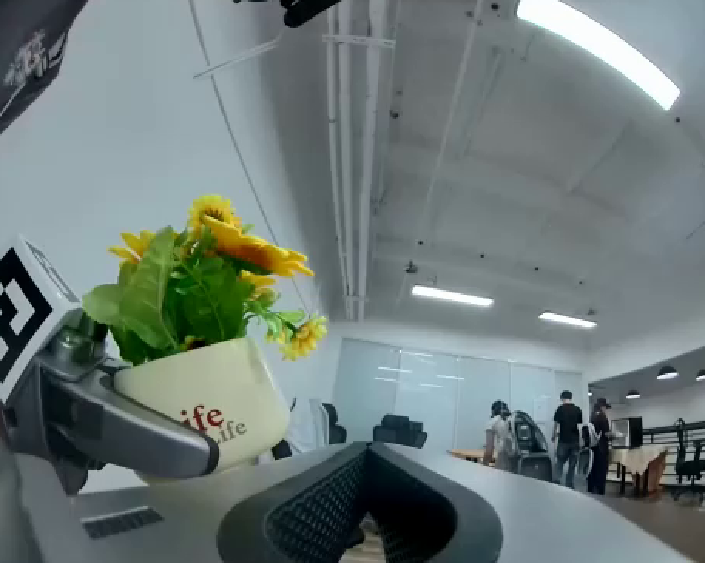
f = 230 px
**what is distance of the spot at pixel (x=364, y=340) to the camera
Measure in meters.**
4.09m.

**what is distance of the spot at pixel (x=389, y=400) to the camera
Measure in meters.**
3.52m.

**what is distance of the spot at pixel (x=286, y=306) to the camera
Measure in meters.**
2.16m.

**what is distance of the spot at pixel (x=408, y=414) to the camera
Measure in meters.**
3.39m.

